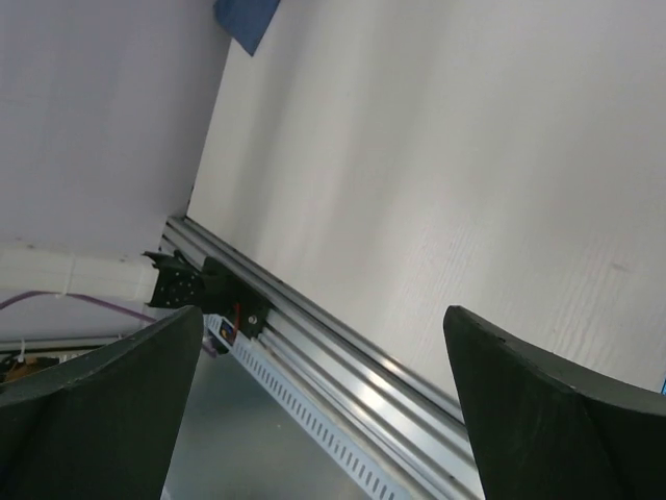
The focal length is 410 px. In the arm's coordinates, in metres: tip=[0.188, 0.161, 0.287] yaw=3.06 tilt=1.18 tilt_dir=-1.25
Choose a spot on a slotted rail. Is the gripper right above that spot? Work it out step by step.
Slotted rail: pixel (343, 365)
Going straight down, the gripper lands at: (543, 312)
Offset right in the picture: about -0.236 m
Offset up in the picture: about -0.063 m
Picture right, in the arm's axes = (cos(yaw), sin(yaw)) = (cos(3.06), sin(3.06)) = (-0.997, 0.082)
Picture up, in the arm's axes = (-sin(yaw), cos(yaw)) = (-0.082, -0.997)
Move = offset right * picture right + offset up * picture up = -0.236 * (-0.997, 0.082) + (-0.063) * (-0.082, -0.997) = (0.240, 0.043) m
Target = tip + move = (0.188, 0.161) + (0.240, 0.043) = (0.428, 0.204) m
Distance to move = sqrt(0.240^2 + 0.043^2) = 0.244 m
Lined up (within 0.02 m)? 0.244 >= 0.02, so no
